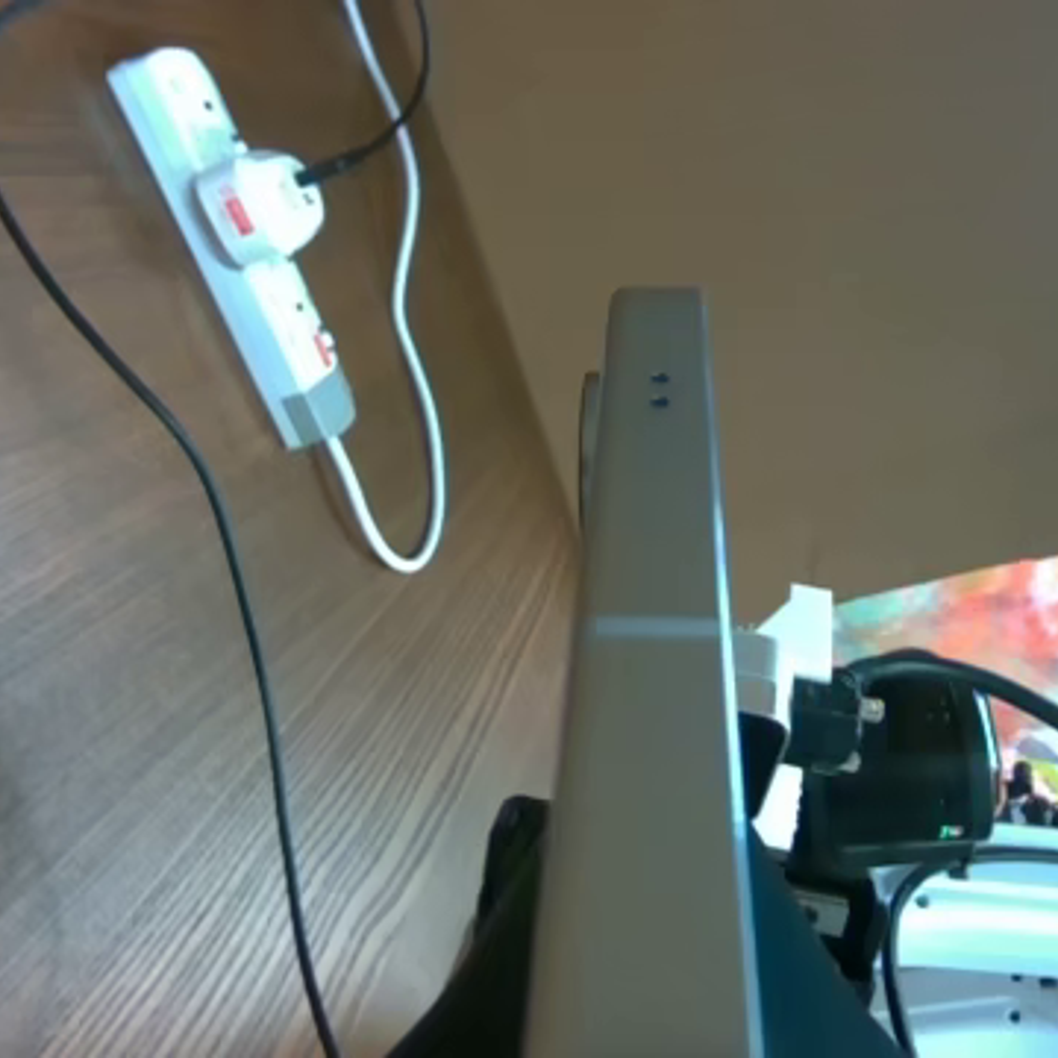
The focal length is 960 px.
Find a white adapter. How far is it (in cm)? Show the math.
Location: (242, 207)
Opposite edges: (197, 266), (321, 205)
Apparent size = sqrt((321 - 197)^2 + (266 - 205)^2) = 138 px
Actual size ≈ 6.9 cm
Depth = focal length * actual size / apparent size = 960 * 6.9 / 138 = 48.0 cm
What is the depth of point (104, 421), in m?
0.398
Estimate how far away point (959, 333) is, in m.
0.859
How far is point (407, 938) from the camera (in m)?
0.532
